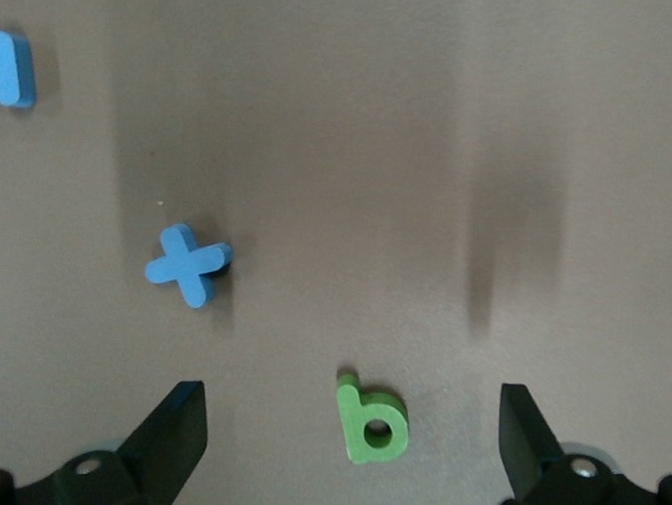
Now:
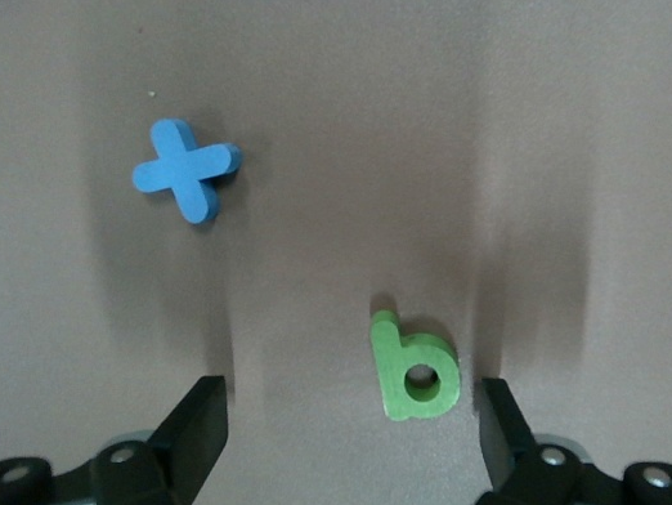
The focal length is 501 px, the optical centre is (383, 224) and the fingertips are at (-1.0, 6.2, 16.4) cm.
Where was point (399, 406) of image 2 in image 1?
[359, 452]
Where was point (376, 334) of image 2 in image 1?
[340, 395]
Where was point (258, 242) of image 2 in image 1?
[244, 322]
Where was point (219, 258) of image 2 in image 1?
[214, 335]
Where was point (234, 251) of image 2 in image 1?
[225, 330]
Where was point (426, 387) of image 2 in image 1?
[381, 436]
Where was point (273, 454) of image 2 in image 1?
[258, 489]
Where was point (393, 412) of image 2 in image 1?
[354, 457]
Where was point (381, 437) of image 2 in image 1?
[346, 475]
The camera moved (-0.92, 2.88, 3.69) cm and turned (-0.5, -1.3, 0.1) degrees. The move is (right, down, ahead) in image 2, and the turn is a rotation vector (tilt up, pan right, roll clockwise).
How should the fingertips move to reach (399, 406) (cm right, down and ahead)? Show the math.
Same point in image 1: (359, 452)
Lens distortion: small
Corrected for the turn = (359, 452) rotated by (0.5, 1.3, -0.1) degrees = (371, 447)
Parallax in y = 447 − 406 = 41 px
Pixels from centre = 447 − 224 = 223 px
Depth = (focal length × move down − pixels from centre × move ahead) / parallax = (501 × 2.88 − 223 × 3.69) / 41 = (1442.88 − 822.87) / 41 = 620.01 / 41 = 15.1 cm
Right of the camera = (x − centre x) × depth / focal length = (399 − 383) × 15.1 / 501 = 0.5 cm
Down from the camera = (y − centre y) × depth / focal length = (406 − 224) × 15.1 / 501 = 5.5 cm
From the fingertips = (right, down, depth) − fingertips = (0.5, 5.5, 15.1) − (-1.0, 6.2, 16.4) = (1.5, -0.7, -1.3) cm
Would closing now pinch that exact spot? yes
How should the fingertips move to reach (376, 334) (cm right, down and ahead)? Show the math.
Same point in image 1: (340, 395)
Lens distortion: small
Corrected for the turn = (340, 395) rotated by (0.5, 1.3, -0.1) degrees = (352, 390)
Parallax in y = 390 − 334 = 56 px
Pixels from centre = 390 − 224 = 166 px
Depth = (focal length × move down − pixels from centre × move ahead) / parallax = (501 × 2.88 − 166 × 3.69) / 56 = (1442.88 − 612.54) / 56 = 830.34 / 56 = 14.8 cm
Right of the camera = (x − centre x) × depth / focal length = (376 − 383) × 14.8 / 501 = -0.2 cm
Down from the camera = (y − centre y) × depth / focal length = (334 − 224) × 14.8 / 501 = 3.2 cm
From the fingertips = (right, down, depth) − fingertips = (-0.2, 3.2, 14.8) − (-1.0, 6.2, 16.4) = (0.8, -3.0, -1.6) cm
Would closing now pinch that exact spot? no
